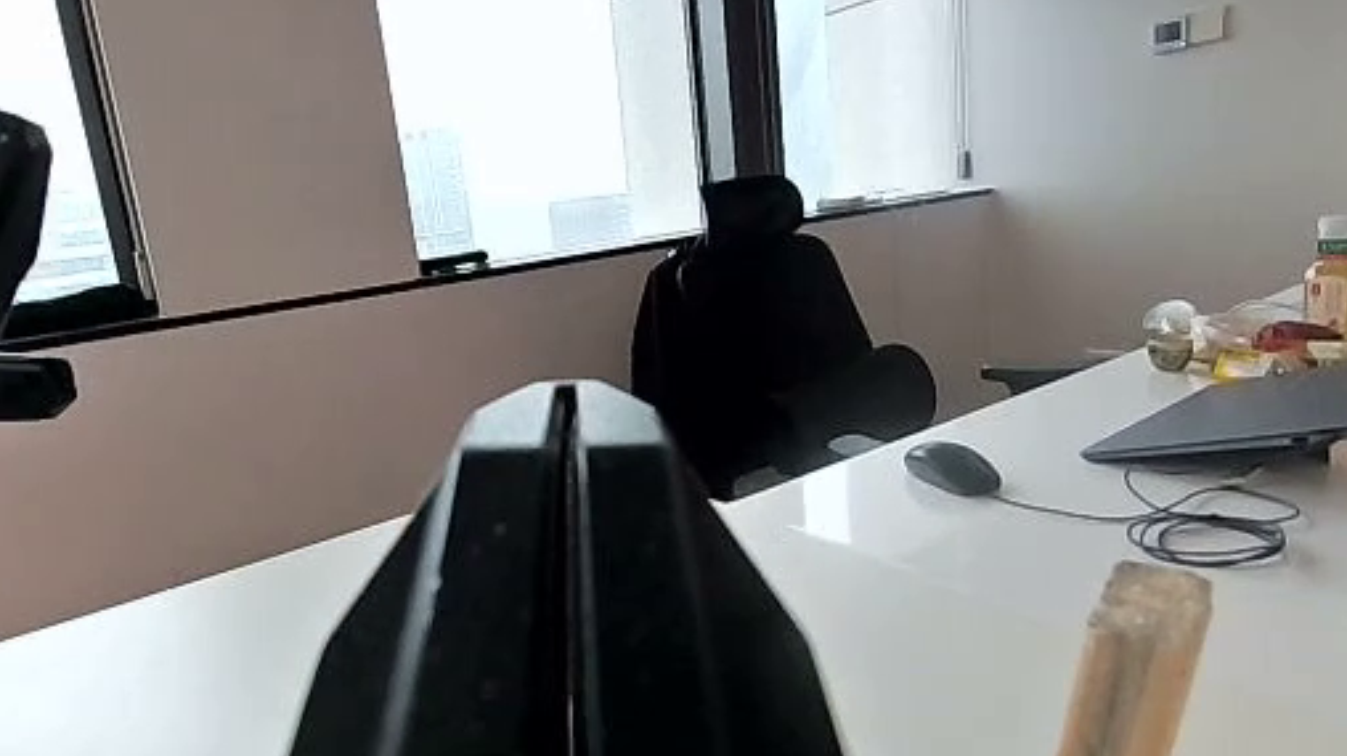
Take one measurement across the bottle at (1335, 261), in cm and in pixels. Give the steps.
Real span ≈ 14.4 cm
Edge pixels: (1335, 216), (1335, 327)
Span in pixels = 327 − 216 = 111 px
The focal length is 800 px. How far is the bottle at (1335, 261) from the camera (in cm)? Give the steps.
Distance = focal length × real span / span in pixels = 800 × 14.4 / 111 = 103.8 cm
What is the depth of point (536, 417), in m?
0.087
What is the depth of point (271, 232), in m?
1.450
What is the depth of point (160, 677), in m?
0.636
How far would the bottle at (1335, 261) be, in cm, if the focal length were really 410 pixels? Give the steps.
Distance = focal length × real span / span in pixels = 410 × 14.4 / 111 = 53.2 cm
